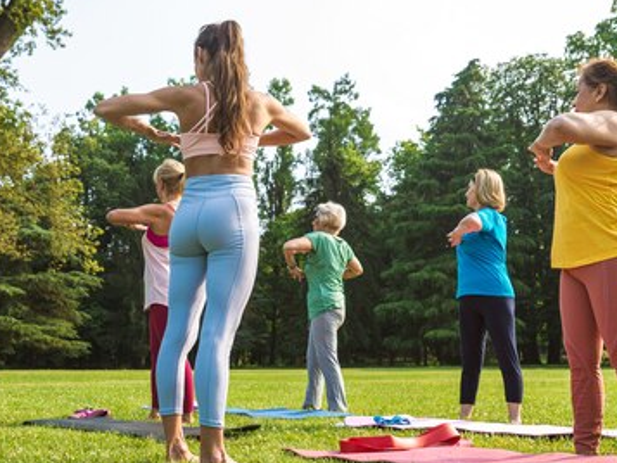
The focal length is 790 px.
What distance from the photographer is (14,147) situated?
1014 inches

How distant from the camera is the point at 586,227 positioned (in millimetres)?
4641

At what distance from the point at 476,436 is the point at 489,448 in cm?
69

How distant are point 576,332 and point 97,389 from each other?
11.1 m

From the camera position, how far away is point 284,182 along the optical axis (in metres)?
55.2

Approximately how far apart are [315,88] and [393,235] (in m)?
13.0

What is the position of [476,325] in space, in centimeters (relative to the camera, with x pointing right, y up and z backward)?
(157, -88, -739)

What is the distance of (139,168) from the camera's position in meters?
53.2

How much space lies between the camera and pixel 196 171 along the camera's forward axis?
4.46 metres

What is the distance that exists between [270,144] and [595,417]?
8.61 feet

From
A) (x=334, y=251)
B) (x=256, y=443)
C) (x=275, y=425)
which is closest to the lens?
(x=256, y=443)

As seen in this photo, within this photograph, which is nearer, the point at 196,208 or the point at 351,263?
the point at 196,208

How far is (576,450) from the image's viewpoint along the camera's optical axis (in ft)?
15.5

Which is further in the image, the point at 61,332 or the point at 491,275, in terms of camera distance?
the point at 61,332

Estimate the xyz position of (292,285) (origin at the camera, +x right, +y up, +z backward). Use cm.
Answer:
(-98, -342, -4937)

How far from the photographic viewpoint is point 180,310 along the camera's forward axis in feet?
15.3

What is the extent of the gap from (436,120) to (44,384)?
110 ft

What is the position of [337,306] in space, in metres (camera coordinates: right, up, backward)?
(0.32, -0.82, -8.57)

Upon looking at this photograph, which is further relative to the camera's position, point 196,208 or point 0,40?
point 0,40

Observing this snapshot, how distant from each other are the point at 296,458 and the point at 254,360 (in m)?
49.7

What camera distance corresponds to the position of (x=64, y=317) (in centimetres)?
4477

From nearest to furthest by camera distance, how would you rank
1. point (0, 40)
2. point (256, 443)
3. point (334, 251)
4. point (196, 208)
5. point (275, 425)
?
point (196, 208) < point (256, 443) < point (275, 425) < point (334, 251) < point (0, 40)

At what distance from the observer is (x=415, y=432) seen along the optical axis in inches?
250
